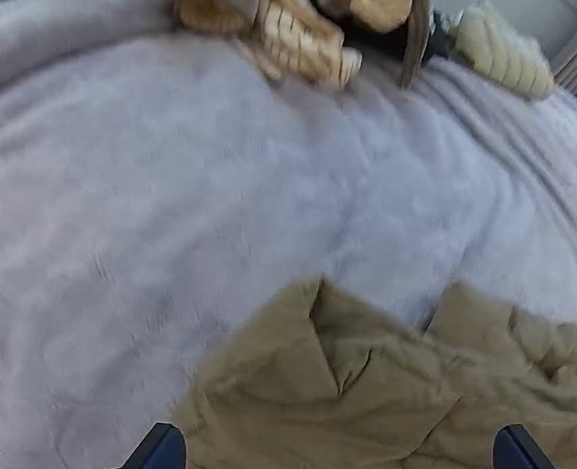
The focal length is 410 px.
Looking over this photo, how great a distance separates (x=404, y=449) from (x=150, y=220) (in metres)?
0.248

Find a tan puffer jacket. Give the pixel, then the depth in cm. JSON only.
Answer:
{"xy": [401, 458], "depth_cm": 21.0}

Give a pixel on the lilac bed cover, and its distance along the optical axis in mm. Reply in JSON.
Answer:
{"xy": [64, 203], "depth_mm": 308}

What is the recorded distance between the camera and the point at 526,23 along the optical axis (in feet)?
4.345

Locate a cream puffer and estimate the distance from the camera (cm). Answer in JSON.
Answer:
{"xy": [503, 49], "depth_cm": 76.7}

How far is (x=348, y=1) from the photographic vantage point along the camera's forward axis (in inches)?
20.52

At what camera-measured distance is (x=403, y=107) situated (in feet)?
1.867

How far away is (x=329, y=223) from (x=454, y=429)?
0.700ft

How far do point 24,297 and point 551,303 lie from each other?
525mm

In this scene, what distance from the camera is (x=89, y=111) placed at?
38.2 centimetres

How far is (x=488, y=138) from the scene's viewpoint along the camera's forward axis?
0.603m

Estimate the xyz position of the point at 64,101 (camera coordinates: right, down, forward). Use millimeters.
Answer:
(-236, -149, 380)

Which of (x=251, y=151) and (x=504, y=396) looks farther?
(x=251, y=151)

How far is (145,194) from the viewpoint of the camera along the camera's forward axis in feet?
1.099

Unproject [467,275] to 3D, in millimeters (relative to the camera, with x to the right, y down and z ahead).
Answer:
(179, 38, 393)

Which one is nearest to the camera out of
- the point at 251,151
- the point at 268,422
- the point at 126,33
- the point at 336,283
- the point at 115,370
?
the point at 268,422

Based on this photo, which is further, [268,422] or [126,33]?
[126,33]

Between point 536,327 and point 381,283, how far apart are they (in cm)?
14.9

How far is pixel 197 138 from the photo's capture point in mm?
398

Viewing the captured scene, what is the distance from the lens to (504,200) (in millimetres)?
511
